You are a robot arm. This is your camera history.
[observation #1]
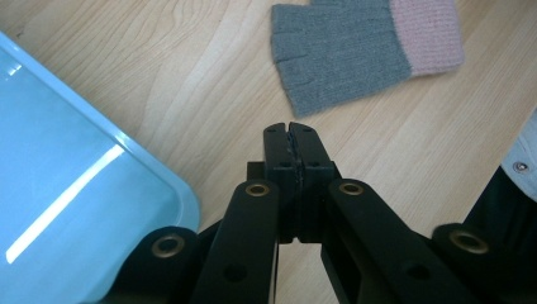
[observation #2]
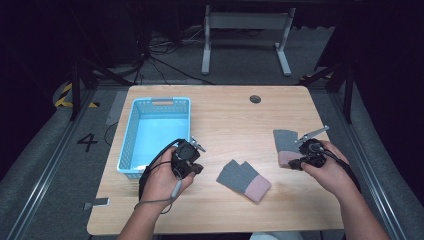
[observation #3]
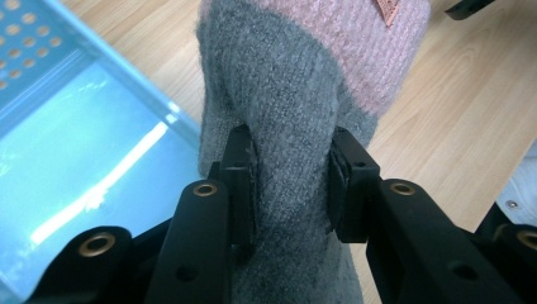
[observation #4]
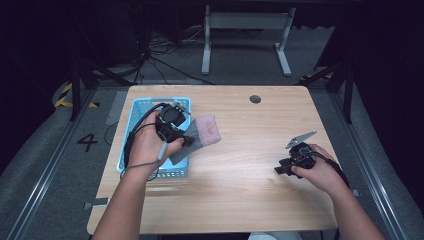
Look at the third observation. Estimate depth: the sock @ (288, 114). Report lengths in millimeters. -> Looks like 90 millimetres.
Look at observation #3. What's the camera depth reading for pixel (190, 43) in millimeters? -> Depth: 296 millimetres.
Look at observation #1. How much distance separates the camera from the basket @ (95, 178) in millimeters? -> Roughly 195 millimetres from the viewpoint.
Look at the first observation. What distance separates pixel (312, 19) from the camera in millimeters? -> It's about 225 millimetres away.
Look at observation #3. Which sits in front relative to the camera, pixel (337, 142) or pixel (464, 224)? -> pixel (337, 142)
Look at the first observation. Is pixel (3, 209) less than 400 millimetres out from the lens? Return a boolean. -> True
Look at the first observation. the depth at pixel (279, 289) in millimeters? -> Approximately 194 millimetres.
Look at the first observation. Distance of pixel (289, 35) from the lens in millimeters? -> 223 millimetres from the camera.
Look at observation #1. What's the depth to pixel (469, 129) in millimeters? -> The depth is 227 millimetres.
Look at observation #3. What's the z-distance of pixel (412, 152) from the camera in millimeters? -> I'd say 296 millimetres.
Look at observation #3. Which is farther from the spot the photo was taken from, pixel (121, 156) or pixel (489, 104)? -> I'd go with pixel (489, 104).
